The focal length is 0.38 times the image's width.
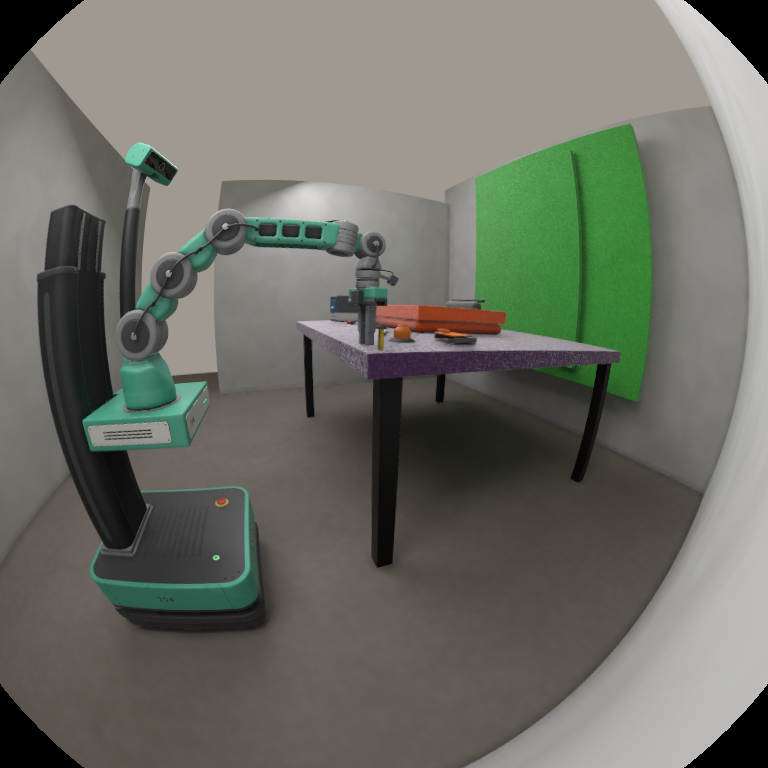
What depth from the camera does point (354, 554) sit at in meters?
0.96

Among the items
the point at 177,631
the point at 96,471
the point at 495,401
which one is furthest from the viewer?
the point at 495,401

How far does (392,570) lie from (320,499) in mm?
528

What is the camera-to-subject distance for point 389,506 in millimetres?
842

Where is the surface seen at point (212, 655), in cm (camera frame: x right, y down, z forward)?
(-47.8, 75.7, 46.4)

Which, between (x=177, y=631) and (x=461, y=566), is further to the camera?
(x=461, y=566)

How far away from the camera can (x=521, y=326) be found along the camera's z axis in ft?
7.21

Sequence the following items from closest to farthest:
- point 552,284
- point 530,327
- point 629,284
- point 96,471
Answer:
point 96,471 → point 629,284 → point 552,284 → point 530,327

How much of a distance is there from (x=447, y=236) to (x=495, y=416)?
7.718ft

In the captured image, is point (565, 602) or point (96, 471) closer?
point (96, 471)

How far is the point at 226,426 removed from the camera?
202.2 centimetres

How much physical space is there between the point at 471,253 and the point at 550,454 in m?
2.37

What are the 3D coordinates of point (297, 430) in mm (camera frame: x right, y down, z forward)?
(-626, 336, 2045)

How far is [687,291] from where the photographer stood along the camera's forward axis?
104.7cm

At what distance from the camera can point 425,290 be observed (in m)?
3.42

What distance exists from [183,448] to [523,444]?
2332 mm

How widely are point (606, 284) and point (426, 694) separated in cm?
223.6

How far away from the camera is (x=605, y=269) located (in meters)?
1.46

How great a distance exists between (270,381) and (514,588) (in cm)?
287.8

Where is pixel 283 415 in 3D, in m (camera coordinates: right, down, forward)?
(-0.828, 0.259, 2.316)

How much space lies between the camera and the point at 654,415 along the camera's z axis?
1366 millimetres

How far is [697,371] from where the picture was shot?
3.452ft

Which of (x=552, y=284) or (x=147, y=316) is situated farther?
(x=552, y=284)
